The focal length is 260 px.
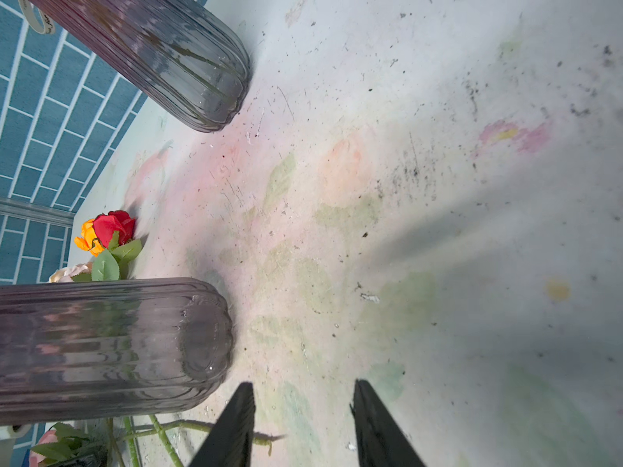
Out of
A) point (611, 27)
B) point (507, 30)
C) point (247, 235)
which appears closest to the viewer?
point (611, 27)

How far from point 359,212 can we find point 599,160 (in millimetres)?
107

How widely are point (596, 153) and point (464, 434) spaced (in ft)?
0.416

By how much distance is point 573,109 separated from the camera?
0.124m

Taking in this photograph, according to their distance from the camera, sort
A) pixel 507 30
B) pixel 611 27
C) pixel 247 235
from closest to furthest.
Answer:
1. pixel 611 27
2. pixel 507 30
3. pixel 247 235

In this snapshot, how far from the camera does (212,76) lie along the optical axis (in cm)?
25.9

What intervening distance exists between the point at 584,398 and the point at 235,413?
12.9 cm

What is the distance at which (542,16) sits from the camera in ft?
0.459

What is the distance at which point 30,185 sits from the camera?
638 millimetres

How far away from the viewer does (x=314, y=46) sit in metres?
0.238

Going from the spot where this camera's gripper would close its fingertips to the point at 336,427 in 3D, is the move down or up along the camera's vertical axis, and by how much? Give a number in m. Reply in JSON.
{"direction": "down", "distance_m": 0.054}

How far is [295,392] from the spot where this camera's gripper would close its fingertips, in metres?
0.096

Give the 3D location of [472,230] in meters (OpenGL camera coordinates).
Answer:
(0.080, 0.001, -0.136)

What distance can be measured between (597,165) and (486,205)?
0.130ft

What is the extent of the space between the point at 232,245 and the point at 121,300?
0.098m

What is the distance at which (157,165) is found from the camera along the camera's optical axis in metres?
0.412

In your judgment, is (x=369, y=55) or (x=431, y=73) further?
(x=369, y=55)

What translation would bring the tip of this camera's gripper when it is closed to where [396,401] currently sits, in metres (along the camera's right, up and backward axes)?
(0.050, -0.029, -0.047)

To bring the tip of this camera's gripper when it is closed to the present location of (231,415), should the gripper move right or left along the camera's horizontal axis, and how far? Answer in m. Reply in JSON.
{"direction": "left", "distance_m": 0.018}

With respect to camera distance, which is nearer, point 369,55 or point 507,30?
point 507,30

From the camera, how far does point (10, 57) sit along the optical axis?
428 millimetres

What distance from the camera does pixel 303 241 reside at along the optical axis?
0.199 m

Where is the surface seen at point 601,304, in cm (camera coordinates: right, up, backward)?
(11.1, -2.6, -10.6)

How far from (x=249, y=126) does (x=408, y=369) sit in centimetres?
24.6

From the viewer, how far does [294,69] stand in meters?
0.248

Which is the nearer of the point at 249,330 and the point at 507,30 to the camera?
the point at 507,30

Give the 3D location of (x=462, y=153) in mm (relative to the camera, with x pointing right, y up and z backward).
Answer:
(81, 40, -147)
